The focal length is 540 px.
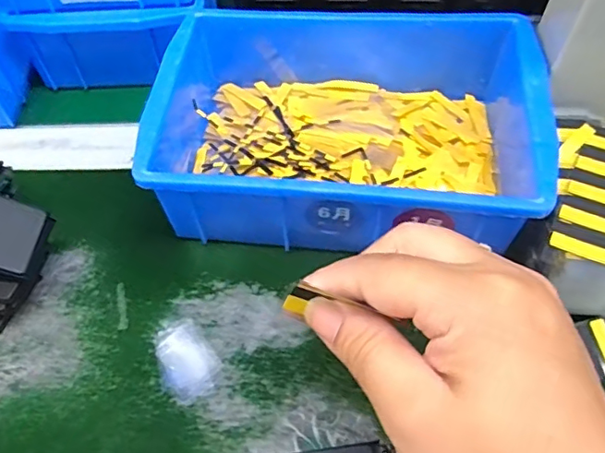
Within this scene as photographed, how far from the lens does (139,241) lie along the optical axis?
0.308m

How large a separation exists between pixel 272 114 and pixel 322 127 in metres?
0.034

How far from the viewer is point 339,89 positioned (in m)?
0.348

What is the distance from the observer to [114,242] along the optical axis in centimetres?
30.8

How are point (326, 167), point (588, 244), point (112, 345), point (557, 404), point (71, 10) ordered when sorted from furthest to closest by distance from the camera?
point (71, 10), point (326, 167), point (112, 345), point (588, 244), point (557, 404)

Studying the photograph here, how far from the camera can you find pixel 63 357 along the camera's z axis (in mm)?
268

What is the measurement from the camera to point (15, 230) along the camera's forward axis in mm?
263

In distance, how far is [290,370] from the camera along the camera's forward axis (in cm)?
26.4

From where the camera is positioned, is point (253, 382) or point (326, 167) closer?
point (253, 382)

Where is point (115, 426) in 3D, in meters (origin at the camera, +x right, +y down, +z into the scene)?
(-0.088, 0.095, 0.246)

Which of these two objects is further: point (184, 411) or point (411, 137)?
point (411, 137)

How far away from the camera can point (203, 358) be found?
266 mm

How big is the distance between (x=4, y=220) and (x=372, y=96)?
0.223m

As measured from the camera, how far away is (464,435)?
0.458 ft

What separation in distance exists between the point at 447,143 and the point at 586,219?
93mm

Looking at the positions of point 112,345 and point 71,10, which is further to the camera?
point 71,10

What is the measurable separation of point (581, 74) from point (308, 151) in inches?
5.64

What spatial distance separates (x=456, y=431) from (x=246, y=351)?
5.74 inches

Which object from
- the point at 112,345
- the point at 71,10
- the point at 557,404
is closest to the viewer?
the point at 557,404

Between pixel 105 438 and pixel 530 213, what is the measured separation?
0.217m

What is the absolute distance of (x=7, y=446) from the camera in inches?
9.48

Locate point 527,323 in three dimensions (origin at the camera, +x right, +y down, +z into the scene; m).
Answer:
(0.059, 0.026, 0.145)

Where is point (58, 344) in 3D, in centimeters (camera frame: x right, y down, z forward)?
(-12.7, 6.1, 27.1)
